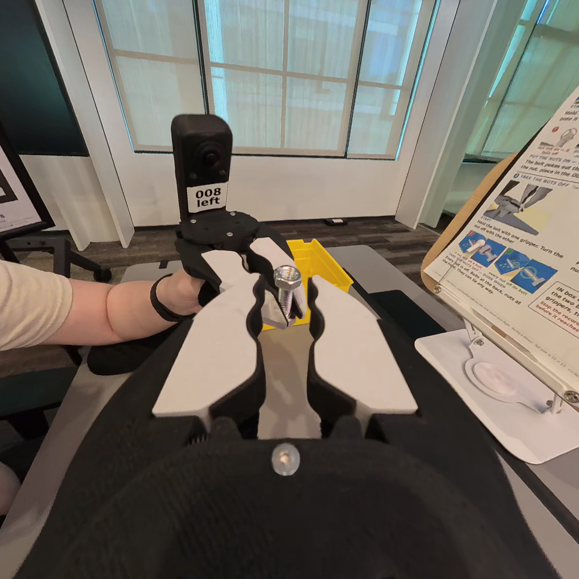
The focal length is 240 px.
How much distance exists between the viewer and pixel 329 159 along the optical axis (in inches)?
110.39

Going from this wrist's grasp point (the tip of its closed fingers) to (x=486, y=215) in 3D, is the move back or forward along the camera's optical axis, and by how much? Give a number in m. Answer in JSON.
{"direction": "forward", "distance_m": 0.222}

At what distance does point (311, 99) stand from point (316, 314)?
3.127 m

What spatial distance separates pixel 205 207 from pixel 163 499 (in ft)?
0.782

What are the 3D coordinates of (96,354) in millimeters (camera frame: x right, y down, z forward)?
(-323, 108, 406)

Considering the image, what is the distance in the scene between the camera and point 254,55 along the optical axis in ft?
7.261

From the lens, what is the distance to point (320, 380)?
7.1cm

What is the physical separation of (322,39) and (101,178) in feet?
7.742

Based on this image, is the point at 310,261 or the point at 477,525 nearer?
the point at 477,525

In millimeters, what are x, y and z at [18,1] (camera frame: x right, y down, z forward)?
(-901, -959, 807)

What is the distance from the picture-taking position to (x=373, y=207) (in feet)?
10.833

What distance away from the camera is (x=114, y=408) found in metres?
0.063

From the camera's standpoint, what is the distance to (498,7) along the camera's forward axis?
224.4cm

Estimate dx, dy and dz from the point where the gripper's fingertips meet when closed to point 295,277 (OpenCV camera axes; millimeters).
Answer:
(5, -2, 8)

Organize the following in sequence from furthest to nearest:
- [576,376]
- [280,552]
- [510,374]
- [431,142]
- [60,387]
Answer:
[431,142] > [60,387] > [510,374] > [576,376] > [280,552]

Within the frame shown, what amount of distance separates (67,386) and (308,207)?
292.7 centimetres

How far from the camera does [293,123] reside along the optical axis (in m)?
2.590

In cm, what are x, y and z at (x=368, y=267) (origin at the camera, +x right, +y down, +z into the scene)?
(23.9, -6.8, 73.8)

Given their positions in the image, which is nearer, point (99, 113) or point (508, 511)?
point (508, 511)

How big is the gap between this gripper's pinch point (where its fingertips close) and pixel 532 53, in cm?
488.3

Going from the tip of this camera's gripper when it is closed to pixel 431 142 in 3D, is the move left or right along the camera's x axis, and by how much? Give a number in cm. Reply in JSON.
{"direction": "right", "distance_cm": 164.6}

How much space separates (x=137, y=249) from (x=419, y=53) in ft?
11.530

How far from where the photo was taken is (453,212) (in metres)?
3.721

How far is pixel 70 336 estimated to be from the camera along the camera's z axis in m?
0.362

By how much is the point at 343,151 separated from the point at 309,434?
3.192m

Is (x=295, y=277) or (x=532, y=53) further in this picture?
(x=532, y=53)

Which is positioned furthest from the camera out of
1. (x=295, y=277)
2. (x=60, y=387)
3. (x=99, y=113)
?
(x=99, y=113)
